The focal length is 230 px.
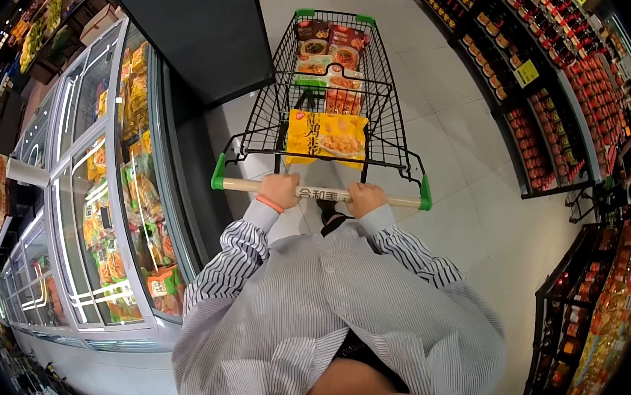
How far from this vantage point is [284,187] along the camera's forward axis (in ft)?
1.579

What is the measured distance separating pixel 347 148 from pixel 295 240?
0.334m

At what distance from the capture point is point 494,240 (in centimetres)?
136.4

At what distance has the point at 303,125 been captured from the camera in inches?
27.22

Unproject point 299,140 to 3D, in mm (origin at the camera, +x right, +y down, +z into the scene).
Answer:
(-47, -171, 687)

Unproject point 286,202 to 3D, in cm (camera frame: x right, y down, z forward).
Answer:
(-6.0, 1.0, 49.0)

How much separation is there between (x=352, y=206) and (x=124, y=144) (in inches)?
51.76

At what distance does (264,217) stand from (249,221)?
31mm

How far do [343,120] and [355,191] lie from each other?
0.328 meters

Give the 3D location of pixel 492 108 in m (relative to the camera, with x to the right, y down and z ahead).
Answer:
(1.578, -0.765, 1.486)

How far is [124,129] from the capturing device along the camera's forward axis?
905 millimetres

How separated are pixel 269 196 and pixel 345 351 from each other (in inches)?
14.41

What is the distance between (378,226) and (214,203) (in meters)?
1.145

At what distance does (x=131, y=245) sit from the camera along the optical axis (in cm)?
54.2

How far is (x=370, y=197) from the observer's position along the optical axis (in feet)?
1.558

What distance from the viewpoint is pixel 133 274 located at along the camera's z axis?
1.660ft

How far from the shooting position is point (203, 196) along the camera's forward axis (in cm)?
130.9

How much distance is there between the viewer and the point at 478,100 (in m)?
1.531
